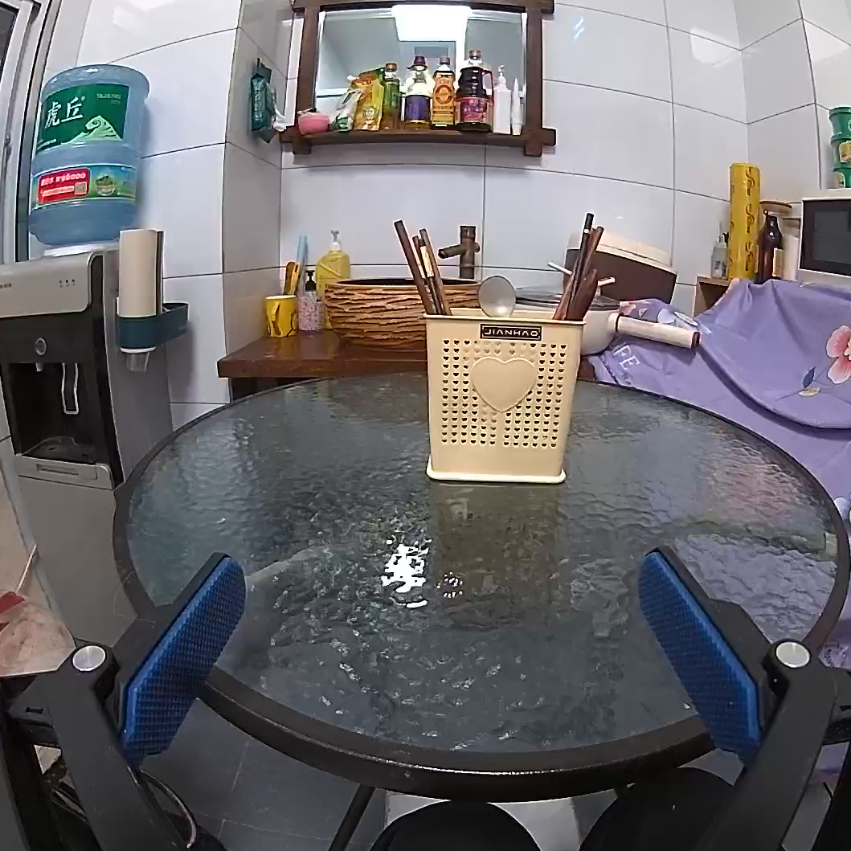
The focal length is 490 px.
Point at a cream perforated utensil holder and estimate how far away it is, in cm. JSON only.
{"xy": [497, 398], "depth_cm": 44.1}
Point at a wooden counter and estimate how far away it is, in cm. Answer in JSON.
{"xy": [284, 358], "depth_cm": 99.8}
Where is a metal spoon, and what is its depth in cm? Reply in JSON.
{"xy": [497, 296], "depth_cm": 44.7}
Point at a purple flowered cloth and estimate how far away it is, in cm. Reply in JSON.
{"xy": [846, 370], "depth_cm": 71.0}
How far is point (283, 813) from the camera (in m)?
0.648
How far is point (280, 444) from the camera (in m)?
0.547
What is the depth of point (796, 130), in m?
0.981
